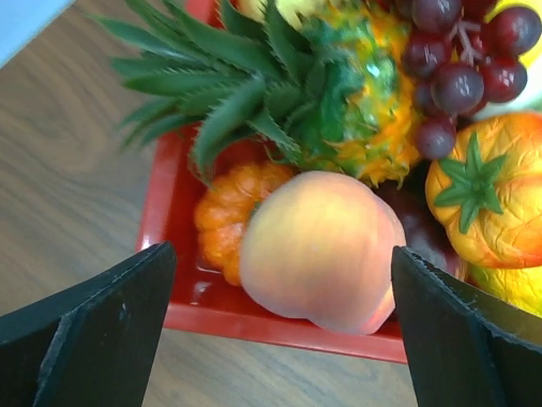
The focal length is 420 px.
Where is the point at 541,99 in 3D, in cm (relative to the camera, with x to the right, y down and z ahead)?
(16.0, -6.2, 23.1)

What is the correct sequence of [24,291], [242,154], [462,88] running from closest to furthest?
[462,88], [242,154], [24,291]

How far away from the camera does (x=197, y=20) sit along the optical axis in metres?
0.157

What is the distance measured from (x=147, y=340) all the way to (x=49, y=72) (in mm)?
246

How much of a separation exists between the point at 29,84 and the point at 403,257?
0.940 feet

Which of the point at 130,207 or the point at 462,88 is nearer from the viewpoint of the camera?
the point at 462,88

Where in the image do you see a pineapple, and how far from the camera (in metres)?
(357,109), 0.184 metres

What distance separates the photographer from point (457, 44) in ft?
0.550

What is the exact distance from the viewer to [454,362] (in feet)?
0.288

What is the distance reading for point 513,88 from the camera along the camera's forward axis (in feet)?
0.536

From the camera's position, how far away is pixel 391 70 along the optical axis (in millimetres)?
181

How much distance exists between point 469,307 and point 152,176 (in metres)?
0.169

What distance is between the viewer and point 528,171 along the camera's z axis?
0.161 metres

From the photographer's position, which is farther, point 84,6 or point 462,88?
point 84,6

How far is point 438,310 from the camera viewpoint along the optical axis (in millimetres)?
98

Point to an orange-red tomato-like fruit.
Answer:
(523, 190)

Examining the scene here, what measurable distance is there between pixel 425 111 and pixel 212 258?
0.456 feet

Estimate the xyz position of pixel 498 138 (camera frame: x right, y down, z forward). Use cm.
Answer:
(10.1, -2.9, 17.6)

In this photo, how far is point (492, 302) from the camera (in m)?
0.091
